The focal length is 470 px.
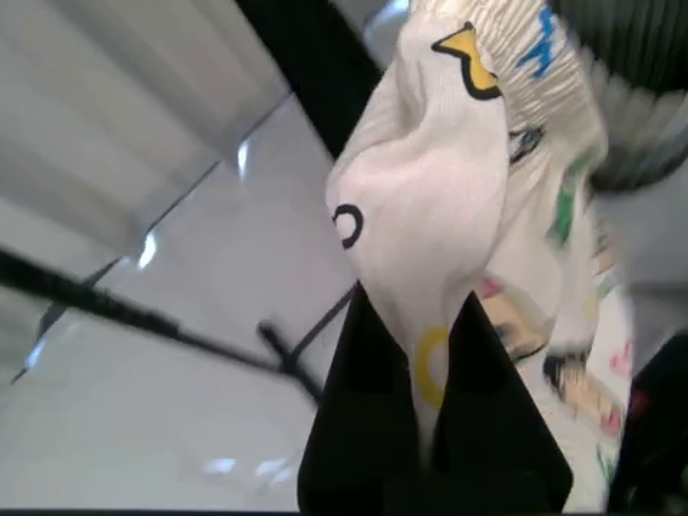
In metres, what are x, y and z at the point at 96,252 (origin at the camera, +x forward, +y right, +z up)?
(1.536, -0.792, 0.016)

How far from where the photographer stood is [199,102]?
4.657 feet

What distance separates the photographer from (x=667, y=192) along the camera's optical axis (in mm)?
977

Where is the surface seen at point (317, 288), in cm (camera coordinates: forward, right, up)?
(125.3, -6.6, -8.3)

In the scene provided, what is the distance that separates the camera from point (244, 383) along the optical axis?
4.004 feet

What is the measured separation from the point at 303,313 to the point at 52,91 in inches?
32.36

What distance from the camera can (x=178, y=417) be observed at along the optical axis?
1256 mm

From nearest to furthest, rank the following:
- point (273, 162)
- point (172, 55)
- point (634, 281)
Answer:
point (634, 281) < point (172, 55) < point (273, 162)

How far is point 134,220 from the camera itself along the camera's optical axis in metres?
1.536

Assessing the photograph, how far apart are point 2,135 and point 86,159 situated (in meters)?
0.205

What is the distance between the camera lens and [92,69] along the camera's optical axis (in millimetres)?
1182

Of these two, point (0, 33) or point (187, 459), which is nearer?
point (0, 33)

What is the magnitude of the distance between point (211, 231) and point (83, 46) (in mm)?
585

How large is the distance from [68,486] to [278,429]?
658mm

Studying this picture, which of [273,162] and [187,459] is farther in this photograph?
[273,162]

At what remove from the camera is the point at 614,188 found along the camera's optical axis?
0.964 meters

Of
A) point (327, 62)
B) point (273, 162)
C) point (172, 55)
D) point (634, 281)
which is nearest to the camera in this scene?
point (327, 62)

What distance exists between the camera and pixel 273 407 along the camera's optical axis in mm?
1163

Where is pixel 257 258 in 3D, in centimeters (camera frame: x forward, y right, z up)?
(137.1, -24.7, -0.3)

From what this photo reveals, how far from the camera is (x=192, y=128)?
4.731 feet

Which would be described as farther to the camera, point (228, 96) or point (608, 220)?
point (228, 96)

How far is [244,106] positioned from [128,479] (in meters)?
1.130

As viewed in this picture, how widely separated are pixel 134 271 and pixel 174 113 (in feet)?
1.724
